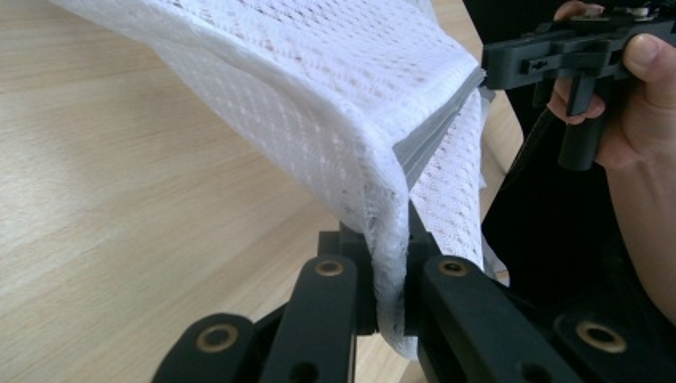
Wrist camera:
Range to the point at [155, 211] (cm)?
Estimated at 12.5 cm.
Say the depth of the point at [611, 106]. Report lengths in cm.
About 24.2 cm from the camera.
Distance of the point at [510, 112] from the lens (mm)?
The depth is 512 mm.
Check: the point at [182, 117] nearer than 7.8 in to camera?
yes
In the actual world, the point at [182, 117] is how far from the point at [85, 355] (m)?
~0.088 m
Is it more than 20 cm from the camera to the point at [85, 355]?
no
